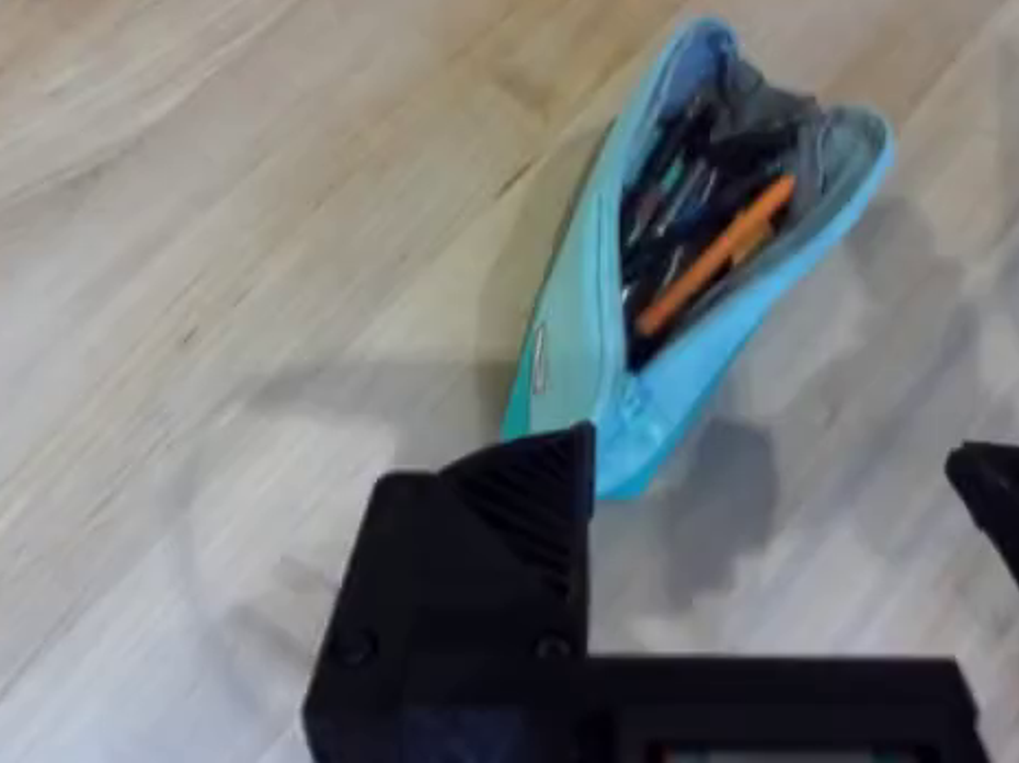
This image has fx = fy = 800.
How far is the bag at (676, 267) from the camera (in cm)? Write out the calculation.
Actual size ≈ 9.1 cm
Endpoints: (577, 207), (761, 318)
Size in pixels = sqrt((761 - 577)^2 + (318 - 207)^2) = 215 px
Depth = focal length * actual size / size in pixels = 800 * 9.1 / 215 = 33.9 cm
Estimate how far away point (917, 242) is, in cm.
45.7
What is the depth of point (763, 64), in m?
0.448
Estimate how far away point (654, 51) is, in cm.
43.4
